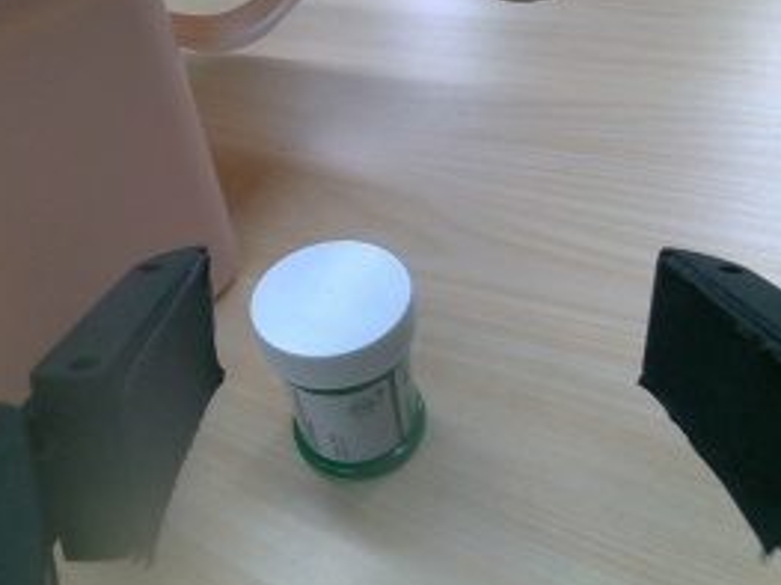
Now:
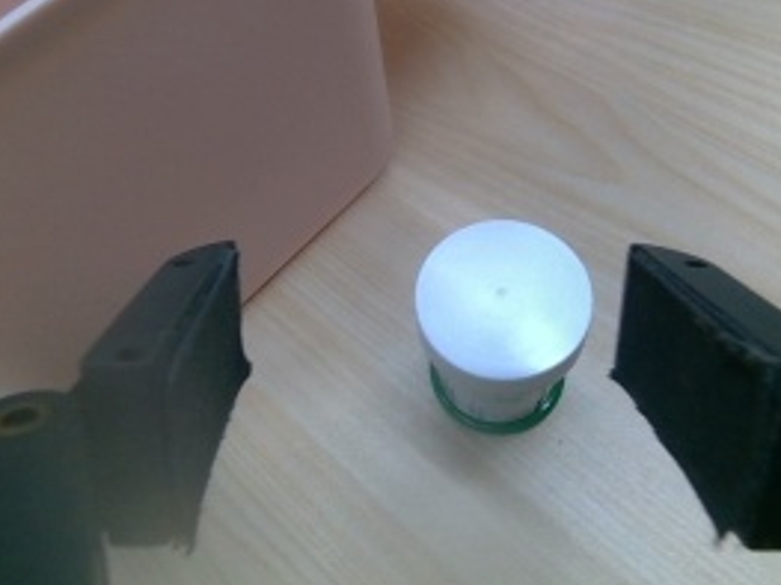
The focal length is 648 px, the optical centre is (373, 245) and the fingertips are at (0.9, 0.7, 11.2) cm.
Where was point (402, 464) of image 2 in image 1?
[270, 527]
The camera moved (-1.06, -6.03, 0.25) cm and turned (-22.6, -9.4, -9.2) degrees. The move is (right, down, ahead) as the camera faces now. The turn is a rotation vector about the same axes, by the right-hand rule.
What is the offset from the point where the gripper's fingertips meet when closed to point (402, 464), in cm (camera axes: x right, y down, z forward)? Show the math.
In image 1: (270, 527)
Lens distortion: small
With the camera's turn undone = (270, 527) rotated by (22.6, 9.4, 9.2) degrees = (362, 244)
Shift in y = 244 - 464 = -220 px
Pixels from centre = 244 - 245 = -1 px
Depth = (focal length * move down - pixels from centre * move ahead) / shift = (648 * (-6.03) - (-1) * 0.25) / (-220) = (-3907.44 - (-0.25)) / (-220) = -3907.19 / (-220) = 17.8 cm
Right of the camera = (x - centre x) * depth / focal length = (402 - 373) * 17.8 / 648 = 0.8 cm
Down from the camera = (y - centre y) * depth / focal length = (464 - 245) * 17.8 / 648 = 6.0 cm
Offset = (right, down, depth) - fingertips = (0.8, 6.0, 17.8) - (0.9, 0.7, 11.2) = (-0.1, 5.3, 6.6) cm
Would closing now pinch that exact spot? no
